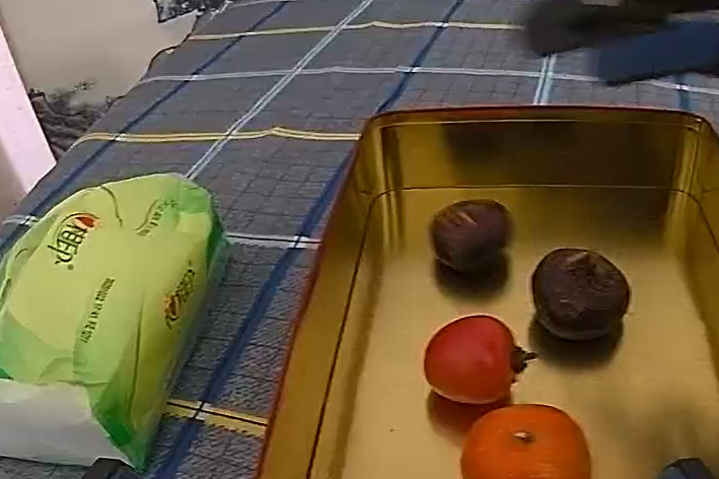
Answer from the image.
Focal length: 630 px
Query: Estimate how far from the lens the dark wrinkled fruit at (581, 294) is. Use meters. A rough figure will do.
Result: About 0.24 meters
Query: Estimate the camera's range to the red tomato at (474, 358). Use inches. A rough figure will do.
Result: About 8 inches
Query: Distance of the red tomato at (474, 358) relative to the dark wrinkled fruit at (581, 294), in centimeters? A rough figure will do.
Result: About 5 centimeters
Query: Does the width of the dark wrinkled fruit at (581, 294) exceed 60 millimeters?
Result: No
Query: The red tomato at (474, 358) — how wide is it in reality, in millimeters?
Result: About 33 millimeters
